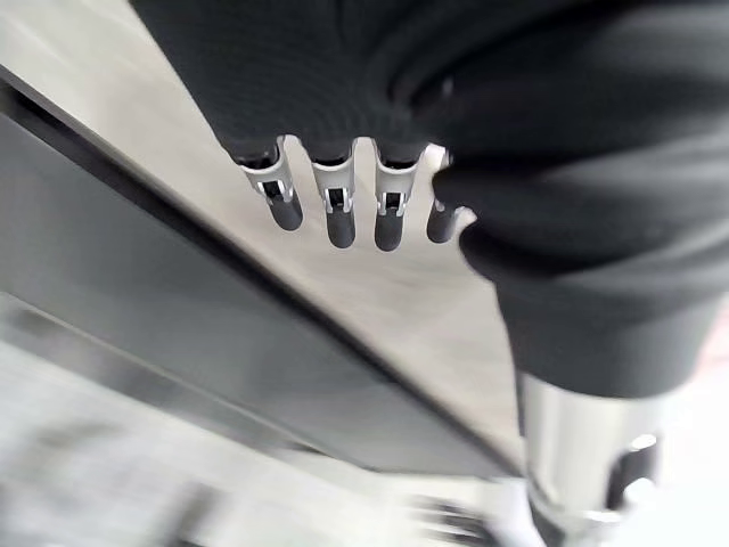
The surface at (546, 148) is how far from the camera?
Around 6.0 centimeters
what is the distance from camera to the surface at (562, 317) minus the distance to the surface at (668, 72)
Around 3.0 centimeters
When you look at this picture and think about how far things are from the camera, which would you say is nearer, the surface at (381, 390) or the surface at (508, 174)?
The surface at (508, 174)
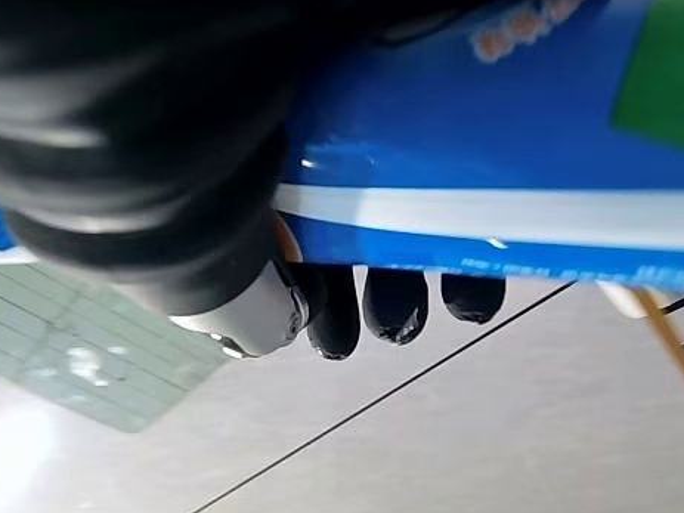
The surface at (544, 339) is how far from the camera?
Around 62.0 centimeters
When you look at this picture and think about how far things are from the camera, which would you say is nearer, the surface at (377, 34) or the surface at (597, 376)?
The surface at (377, 34)
